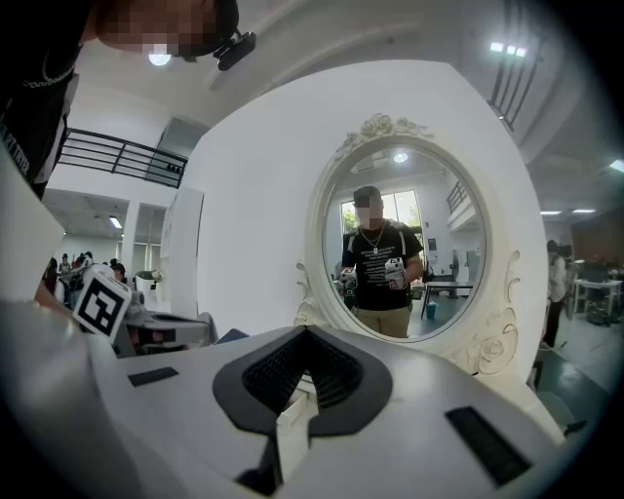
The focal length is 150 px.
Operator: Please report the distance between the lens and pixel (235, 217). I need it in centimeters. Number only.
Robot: 75.6
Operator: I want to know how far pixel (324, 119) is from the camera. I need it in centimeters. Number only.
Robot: 47.6
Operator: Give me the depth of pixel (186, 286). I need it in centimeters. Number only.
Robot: 103.4
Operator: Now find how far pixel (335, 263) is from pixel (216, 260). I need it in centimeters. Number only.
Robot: 80.1
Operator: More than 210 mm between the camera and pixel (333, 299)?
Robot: yes
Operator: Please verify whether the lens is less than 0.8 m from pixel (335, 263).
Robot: yes
